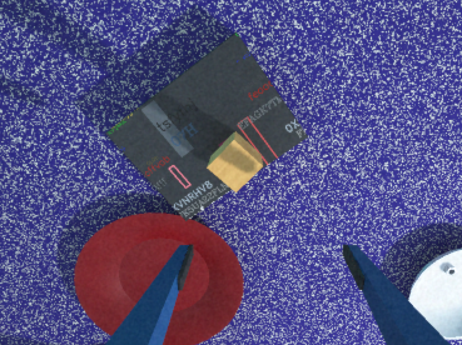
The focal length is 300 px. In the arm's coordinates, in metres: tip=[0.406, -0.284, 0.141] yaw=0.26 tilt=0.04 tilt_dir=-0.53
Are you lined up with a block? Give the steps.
Block: at (236, 161)
Where the gripper would land: (260, 182)
Gap right in the image ≈ -0.020 m
Gap up in the image ≈ 0.037 m
Image right, in the arm's axes = (cos(yaw), sin(yaw)) = (cos(0.26), sin(0.26)) = (0.966, 0.257)
Image up, in the arm's axes = (-sin(yaw), cos(yaw)) = (-0.257, 0.966)
Move = gap right × image right + gap up × image up = -0.020 × (0.966, 0.257) + 0.037 × (-0.257, 0.966) = (-0.029, 0.031) m
Goal = tip + move = (0.406, -0.284) + (-0.029, 0.031) = (0.377, -0.253) m
Distance to move = √((-0.029)² + 0.031²) = 0.042 m
Lined up (within 0.02 m)? 0.042 ≥ 0.02, so no
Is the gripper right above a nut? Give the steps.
Nut: at (450, 270)
Where the gripper would land: (260, 182)
Gap right in the image ≈ 0.190 m
Gap up in the image ≈ -0.093 m
Image right, in the arm's axes = (cos(yaw), sin(yaw)) = (cos(0.26), sin(0.26)) = (0.966, 0.257)
Image up, in the arm's axes = (-sin(yaw), cos(yaw)) = (-0.257, 0.966)
Move = gap right × image right + gap up × image up = 0.190 × (0.966, 0.257) + (-0.093) × (-0.257, 0.966) = (0.207, -0.041) m
Goal = tip + move = (0.406, -0.284) + (0.207, -0.041) = (0.613, -0.325) m
Distance to move = √(0.207² + (-0.041)²) = 0.211 m
Lined up (within 0.02 m)? 0.211 ≥ 0.02, so no
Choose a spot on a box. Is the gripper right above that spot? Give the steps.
Box: at (203, 125)
Where the gripper would land: (260, 182)
Gap right in the image ≈ -0.044 m
Gap up in the image ≈ 0.056 m
Image right, in the arm's axes = (cos(yaw), sin(yaw)) = (cos(0.26), sin(0.26)) = (0.966, 0.257)
Image up, in the arm's axes = (-sin(yaw), cos(yaw)) = (-0.257, 0.966)
Move = gap right × image right + gap up × image up = -0.044 × (0.966, 0.257) + 0.056 × (-0.257, 0.966) = (-0.057, 0.043) m
Goal = tip + move = (0.406, -0.284) + (-0.057, 0.043) = (0.349, -0.241) m
Distance to move = √((-0.057)² + 0.043²) = 0.071 m
Lined up (within 0.02 m)? 0.071 ≥ 0.02, so no
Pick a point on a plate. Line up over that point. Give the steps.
Plate: at (138, 261)
Where the gripper would land: (260, 182)
Gap right in the image ≈ -0.111 m
Gap up in the image ≈ -0.076 m
Image right, in the arm's axes = (cos(yaw), sin(yaw)) = (cos(0.26), sin(0.26)) = (0.966, 0.257)
Image up, in the arm's axes = (-sin(yaw), cos(yaw)) = (-0.257, 0.966)
Move = gap right × image right + gap up × image up = -0.111 × (0.966, 0.257) + (-0.076) × (-0.257, 0.966) = (-0.088, -0.102) m
Goal = tip + move = (0.406, -0.284) + (-0.088, -0.102) = (0.318, -0.386) m
Distance to move = √((-0.088)² + (-0.102)²) = 0.135 m
Lined up before the move (within 0.02 m)? 0.135 ≥ 0.02, so no
